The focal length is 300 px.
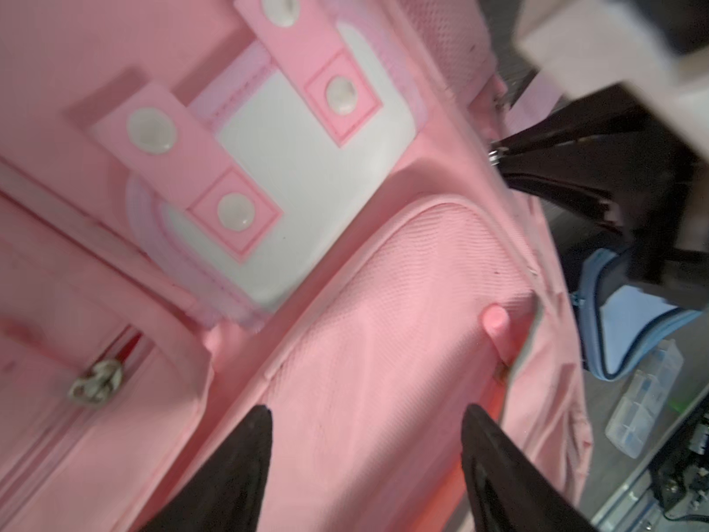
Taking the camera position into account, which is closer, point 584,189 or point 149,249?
point 149,249

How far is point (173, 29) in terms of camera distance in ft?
0.298

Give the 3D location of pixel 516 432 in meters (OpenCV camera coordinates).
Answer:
(0.086, 0.083, 0.159)

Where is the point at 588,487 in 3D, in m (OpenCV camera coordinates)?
(0.255, 0.226, 0.325)

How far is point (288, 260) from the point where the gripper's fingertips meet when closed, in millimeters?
60

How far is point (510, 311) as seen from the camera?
0.527 ft

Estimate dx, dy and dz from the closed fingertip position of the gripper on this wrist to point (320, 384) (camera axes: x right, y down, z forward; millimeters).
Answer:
(-17, 1, 36)

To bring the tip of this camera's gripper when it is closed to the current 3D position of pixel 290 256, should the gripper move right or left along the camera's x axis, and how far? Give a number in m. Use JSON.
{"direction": "left", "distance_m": 0.027}

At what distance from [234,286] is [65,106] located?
0.068 meters

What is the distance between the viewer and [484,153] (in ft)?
0.462

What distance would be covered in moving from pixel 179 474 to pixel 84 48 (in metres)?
0.138

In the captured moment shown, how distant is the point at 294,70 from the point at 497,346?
6.12 inches

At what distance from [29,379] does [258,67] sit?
0.389 feet

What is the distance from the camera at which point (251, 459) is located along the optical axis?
85 millimetres

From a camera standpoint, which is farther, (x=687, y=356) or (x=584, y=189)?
(x=687, y=356)

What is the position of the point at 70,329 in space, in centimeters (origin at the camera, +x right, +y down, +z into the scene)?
(-9.2, 1.9, 10.0)

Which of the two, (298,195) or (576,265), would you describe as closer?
(298,195)

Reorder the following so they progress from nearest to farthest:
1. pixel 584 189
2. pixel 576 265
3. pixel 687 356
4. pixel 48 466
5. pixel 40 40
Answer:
pixel 40 40 → pixel 48 466 → pixel 584 189 → pixel 576 265 → pixel 687 356

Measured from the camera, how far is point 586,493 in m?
0.325

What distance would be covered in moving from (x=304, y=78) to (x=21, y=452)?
0.146m

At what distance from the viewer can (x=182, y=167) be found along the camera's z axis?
9.5 cm

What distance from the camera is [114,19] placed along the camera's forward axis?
0.086 metres

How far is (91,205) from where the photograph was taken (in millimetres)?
92

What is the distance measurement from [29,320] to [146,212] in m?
0.046

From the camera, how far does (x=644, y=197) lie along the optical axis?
0.332ft

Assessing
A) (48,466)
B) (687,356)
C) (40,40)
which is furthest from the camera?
(687,356)

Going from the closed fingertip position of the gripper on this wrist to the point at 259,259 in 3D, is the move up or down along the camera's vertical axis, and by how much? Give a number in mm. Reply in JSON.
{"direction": "up", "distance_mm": 50}
